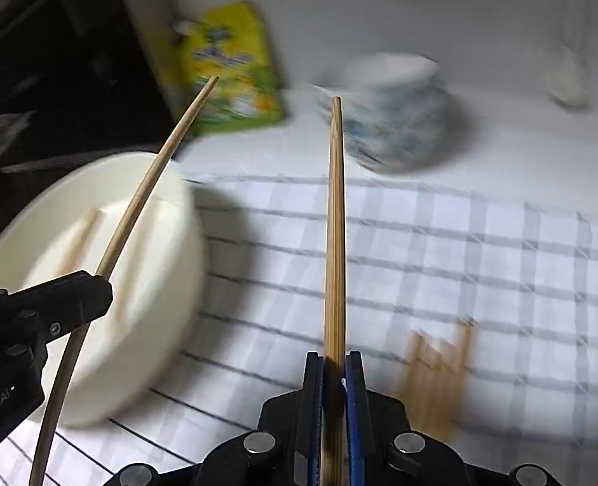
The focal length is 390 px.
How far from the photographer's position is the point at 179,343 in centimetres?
30.7

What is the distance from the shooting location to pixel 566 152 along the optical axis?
14.10 inches

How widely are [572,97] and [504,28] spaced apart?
10.5 centimetres

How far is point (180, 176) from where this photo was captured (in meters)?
0.323

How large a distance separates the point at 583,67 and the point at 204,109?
48.1 centimetres

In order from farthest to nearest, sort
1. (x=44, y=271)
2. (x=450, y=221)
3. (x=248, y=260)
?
1. (x=44, y=271)
2. (x=248, y=260)
3. (x=450, y=221)

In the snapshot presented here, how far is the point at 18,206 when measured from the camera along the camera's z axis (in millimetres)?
439

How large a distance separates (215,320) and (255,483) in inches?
10.05

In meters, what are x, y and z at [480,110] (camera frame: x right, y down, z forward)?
(0.209, -0.160, 0.405)

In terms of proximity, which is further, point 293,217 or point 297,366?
point 293,217

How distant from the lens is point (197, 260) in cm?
31.4

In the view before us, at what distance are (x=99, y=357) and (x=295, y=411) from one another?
18.0cm

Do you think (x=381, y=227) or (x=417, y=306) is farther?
(x=381, y=227)

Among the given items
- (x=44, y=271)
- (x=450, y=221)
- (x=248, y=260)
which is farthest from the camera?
(x=44, y=271)

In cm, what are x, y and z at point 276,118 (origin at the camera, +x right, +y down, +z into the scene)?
(-3.2, -16.4, 49.6)

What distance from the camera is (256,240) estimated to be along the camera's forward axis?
362 mm

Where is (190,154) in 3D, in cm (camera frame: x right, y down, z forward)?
(-15.0, -12.3, 51.5)

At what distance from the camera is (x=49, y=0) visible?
380mm

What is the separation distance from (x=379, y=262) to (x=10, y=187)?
492 mm

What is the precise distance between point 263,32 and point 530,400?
0.479 metres

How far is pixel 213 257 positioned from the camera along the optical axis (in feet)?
1.189

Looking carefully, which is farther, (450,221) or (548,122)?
(548,122)

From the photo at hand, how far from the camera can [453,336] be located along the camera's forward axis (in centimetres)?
25.4
